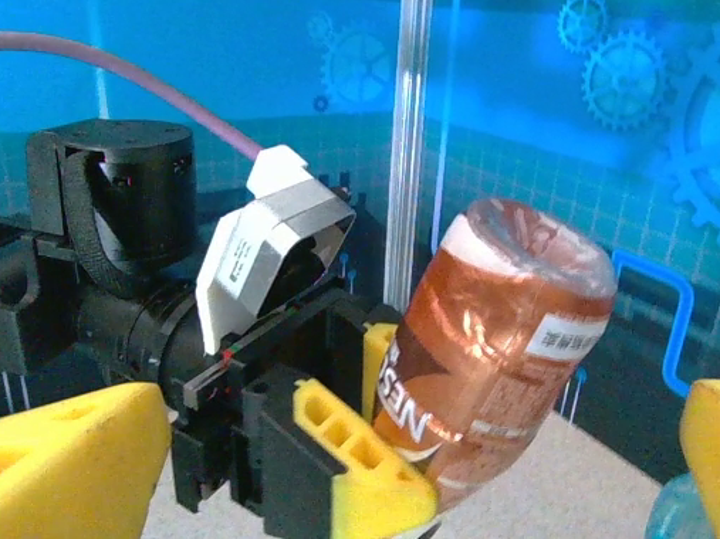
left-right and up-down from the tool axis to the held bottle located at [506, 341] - Right by 24 mm / down by 33 mm.
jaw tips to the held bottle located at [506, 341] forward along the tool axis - 57 mm.
